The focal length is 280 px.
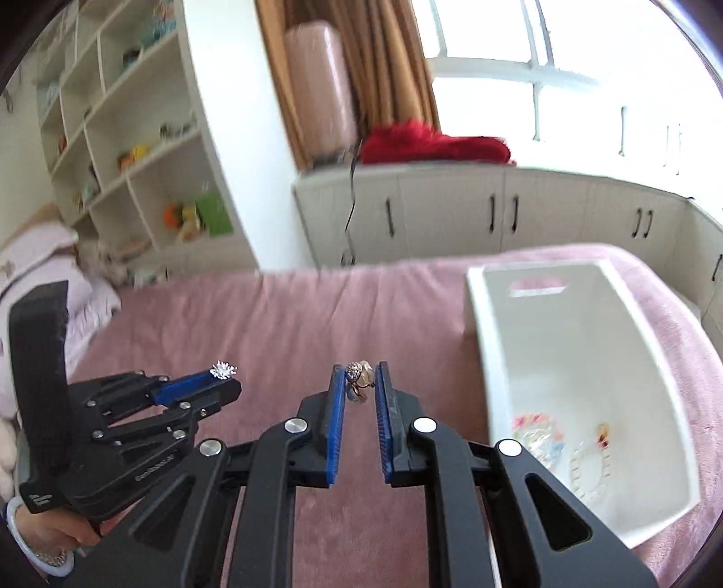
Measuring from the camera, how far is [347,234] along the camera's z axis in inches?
38.21

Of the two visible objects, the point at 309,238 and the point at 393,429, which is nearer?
the point at 393,429

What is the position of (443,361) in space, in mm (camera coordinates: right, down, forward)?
(96, 71, 314)

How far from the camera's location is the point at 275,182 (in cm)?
78.1

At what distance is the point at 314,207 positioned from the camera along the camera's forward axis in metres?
0.93

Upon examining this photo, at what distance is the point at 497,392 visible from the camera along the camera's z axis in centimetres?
17.1

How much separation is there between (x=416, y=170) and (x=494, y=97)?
33.27 inches

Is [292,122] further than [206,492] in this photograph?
Yes

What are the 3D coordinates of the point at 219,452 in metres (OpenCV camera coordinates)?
(-0.040, 0.043, 0.063)

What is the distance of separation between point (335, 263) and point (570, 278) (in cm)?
88.0

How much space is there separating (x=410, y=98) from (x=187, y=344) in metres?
1.14

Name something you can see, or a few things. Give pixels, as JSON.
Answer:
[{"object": "ring", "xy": [359, 380]}, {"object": "white bin", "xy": [651, 362]}]

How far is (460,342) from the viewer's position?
12.91 inches

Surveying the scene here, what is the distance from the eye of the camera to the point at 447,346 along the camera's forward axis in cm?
32.8

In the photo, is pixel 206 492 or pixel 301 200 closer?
pixel 206 492

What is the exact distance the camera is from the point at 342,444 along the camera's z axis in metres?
0.27

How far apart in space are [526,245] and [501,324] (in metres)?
0.75

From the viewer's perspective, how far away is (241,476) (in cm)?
6.3
